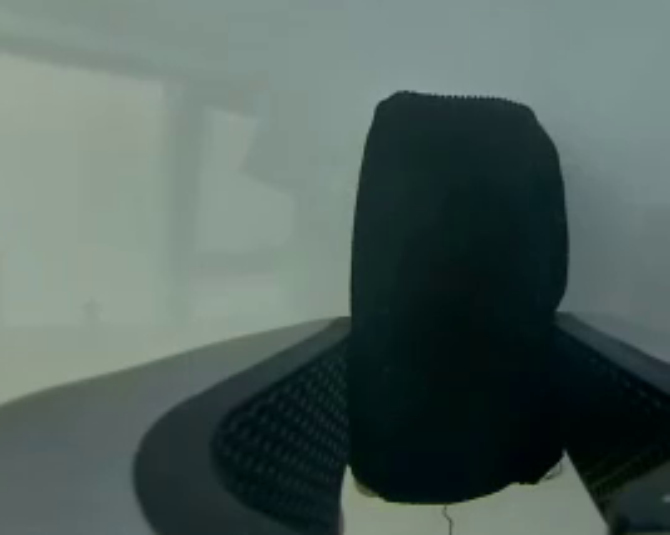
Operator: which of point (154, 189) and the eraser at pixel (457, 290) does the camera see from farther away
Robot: Point (154, 189).
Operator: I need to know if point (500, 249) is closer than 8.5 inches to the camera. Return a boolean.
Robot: True
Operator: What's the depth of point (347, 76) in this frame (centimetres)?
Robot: ~15.0 centimetres.
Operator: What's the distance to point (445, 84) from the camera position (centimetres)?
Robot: ~14.8 centimetres.
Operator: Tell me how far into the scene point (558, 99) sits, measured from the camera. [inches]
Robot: ~5.7 inches.
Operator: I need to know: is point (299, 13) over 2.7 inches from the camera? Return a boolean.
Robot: True
